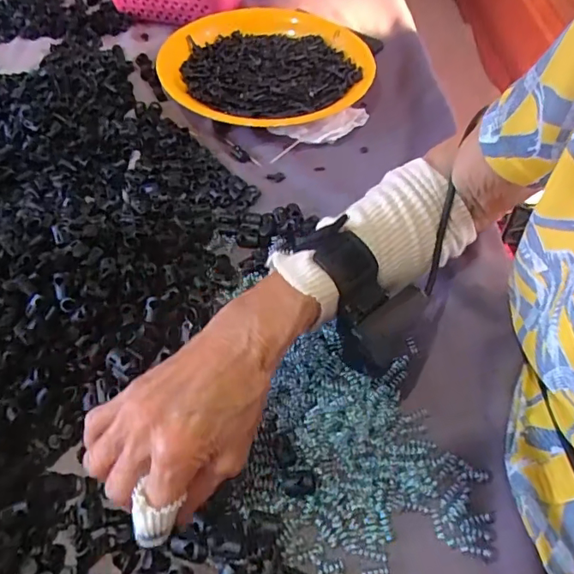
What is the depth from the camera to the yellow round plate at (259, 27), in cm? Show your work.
Edges: (155, 67), (376, 67)
True span across the view: about 26.5 cm
Span in the image = 376 - 155 = 221 px
Focal length: about 510 px
Depth = focal length * true span / span in the image = 510 * 26.5 / 221 = 61.2 cm
